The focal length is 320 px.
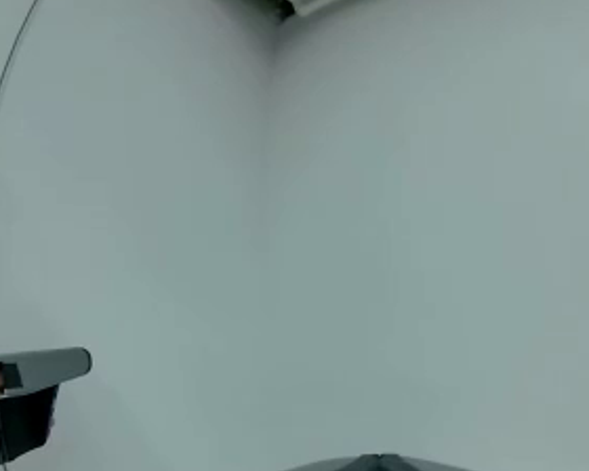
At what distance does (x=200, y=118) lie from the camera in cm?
111.4

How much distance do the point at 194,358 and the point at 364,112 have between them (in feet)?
3.022

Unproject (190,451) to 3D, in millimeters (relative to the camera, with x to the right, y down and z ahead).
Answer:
(-319, 573, 767)

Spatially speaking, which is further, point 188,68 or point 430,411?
point 188,68

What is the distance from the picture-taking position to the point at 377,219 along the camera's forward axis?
2.867ft

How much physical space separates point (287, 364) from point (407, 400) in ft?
1.314

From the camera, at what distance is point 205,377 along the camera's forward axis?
87.9cm

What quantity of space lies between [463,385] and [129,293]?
2.798 feet

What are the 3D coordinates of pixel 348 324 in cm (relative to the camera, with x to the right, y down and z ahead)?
(14.2, 24.3, 83.7)

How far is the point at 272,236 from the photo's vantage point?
3.696 ft

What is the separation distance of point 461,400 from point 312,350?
1.473ft

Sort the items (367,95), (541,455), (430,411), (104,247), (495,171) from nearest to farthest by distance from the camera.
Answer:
1. (541,455)
2. (430,411)
3. (495,171)
4. (104,247)
5. (367,95)

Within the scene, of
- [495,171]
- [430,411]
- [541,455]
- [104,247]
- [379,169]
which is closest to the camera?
[541,455]

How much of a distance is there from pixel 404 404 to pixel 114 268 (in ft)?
2.630

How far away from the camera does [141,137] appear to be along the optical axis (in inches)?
36.79

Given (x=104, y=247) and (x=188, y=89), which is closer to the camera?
(x=104, y=247)

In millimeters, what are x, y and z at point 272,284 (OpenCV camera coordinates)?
(-76, 162, 1066)

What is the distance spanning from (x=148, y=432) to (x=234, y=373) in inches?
12.44

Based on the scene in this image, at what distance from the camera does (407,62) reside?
98.5cm

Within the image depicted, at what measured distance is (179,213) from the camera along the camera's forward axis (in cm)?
97.2

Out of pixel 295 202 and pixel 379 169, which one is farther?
pixel 295 202

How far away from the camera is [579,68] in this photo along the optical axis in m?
0.615

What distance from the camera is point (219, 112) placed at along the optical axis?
3.886 ft
